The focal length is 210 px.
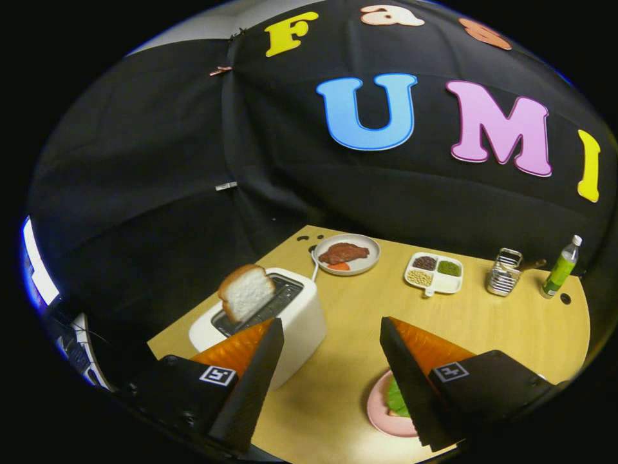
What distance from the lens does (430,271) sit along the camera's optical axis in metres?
0.470

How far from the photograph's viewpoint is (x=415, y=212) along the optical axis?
629 mm

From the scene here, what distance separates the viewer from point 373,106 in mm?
518

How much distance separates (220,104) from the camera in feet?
2.245

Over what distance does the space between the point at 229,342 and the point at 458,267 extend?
0.584m

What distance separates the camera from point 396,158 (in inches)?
22.65

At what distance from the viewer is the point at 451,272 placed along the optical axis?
1.490ft

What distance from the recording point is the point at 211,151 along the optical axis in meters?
0.745

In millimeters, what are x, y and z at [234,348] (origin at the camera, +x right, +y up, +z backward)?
(-45, -75, -97)

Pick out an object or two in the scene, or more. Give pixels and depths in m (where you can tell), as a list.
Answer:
- green bottle [561, 268]
- white toaster [295, 316]: 0.255 m
- wooden table [496, 322]: 0.284 m
- grey plate [366, 264]: 0.575 m
- pink plate [380, 412]
- metal holder [504, 274]: 0.348 m

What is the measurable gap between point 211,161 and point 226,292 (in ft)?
2.399

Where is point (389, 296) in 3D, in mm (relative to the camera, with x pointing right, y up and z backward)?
(187, -175, -453)

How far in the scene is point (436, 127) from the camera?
17.92 inches

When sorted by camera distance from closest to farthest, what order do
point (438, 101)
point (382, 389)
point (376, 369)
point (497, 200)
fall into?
point (382, 389)
point (376, 369)
point (438, 101)
point (497, 200)

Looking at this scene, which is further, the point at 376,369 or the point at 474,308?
the point at 474,308

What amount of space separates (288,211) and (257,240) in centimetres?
23.5

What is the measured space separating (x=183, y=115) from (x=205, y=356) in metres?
0.893

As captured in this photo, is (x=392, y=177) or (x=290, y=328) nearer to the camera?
(x=290, y=328)
